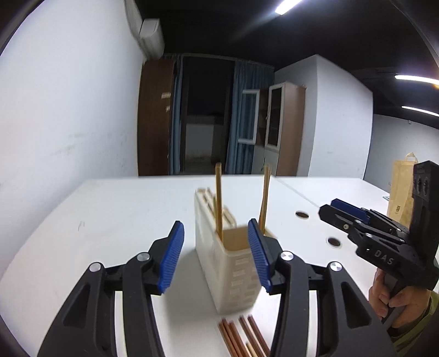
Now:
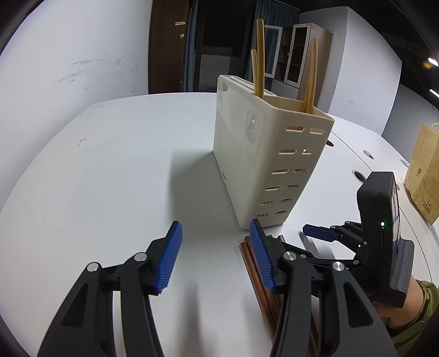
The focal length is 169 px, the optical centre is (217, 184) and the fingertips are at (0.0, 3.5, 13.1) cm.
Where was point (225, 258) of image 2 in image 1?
[206, 334]
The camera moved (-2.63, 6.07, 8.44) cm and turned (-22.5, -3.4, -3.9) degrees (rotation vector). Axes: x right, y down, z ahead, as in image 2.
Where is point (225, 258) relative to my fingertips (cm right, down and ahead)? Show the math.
Same point in image 1: (206, 334)
Lens distortion: too large to triangulate
Estimated depth ≈ 19.5 cm
Right of the camera ≈ 1.0 cm
Down from the camera ≈ 9.2 cm
Offset = (right, down, depth) - fingertips = (1.0, 9.2, 19.5) - (0.0, 3.5, 13.1) = (1.0, 5.7, 6.4) cm
If I closed now, would that point be between the fingertips? no
